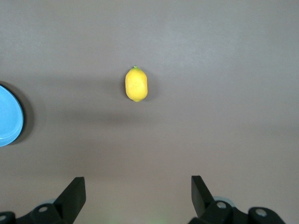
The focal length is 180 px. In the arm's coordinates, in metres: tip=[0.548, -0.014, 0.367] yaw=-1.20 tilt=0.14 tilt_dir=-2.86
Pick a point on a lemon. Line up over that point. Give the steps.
Lemon: at (136, 84)
Spot straight below the gripper: (146, 101)
Gap right in the image ≈ -0.023 m
Gap up in the image ≈ 0.054 m
Image right, in the arm's axes = (cos(yaw), sin(yaw)) = (cos(-1.20), sin(-1.20)) = (0.362, -0.932)
Image up, in the arm's axes = (-sin(yaw), cos(yaw)) = (0.932, 0.362)
Move = gap right × image right + gap up × image up = -0.023 × (0.362, -0.932) + 0.054 × (0.932, 0.362) = (0.042, 0.041) m
New position = tip + move = (0.548, -0.014) + (0.042, 0.041) = (0.590, 0.027) m
Length of the move = √(0.042² + 0.041²) = 0.059 m
Lined up to begin with (within 0.02 m)? 0.059 ≥ 0.02, so no
